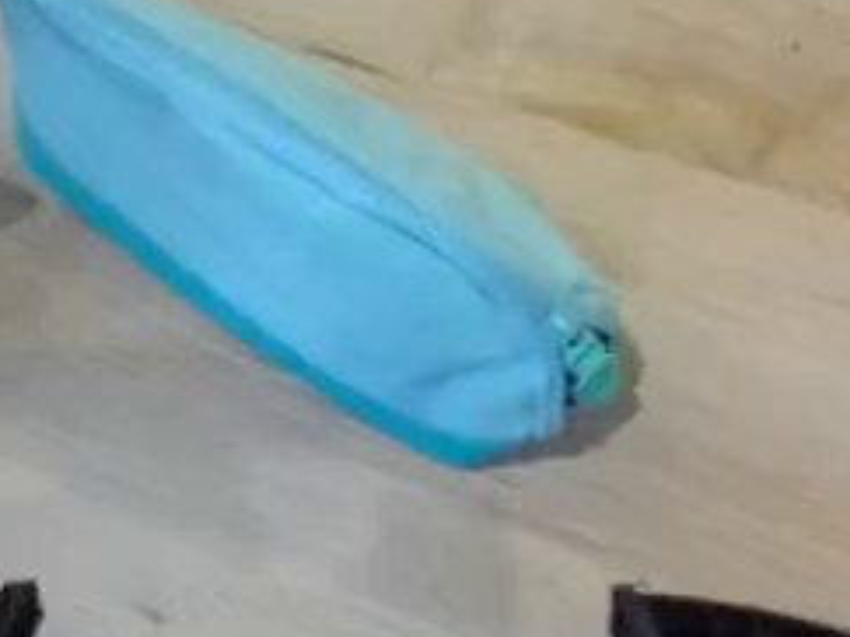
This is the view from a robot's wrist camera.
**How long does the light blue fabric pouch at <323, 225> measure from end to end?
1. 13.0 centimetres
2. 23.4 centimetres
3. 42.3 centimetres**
2

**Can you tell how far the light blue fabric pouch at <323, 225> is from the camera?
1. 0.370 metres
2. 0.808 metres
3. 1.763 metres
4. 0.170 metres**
1

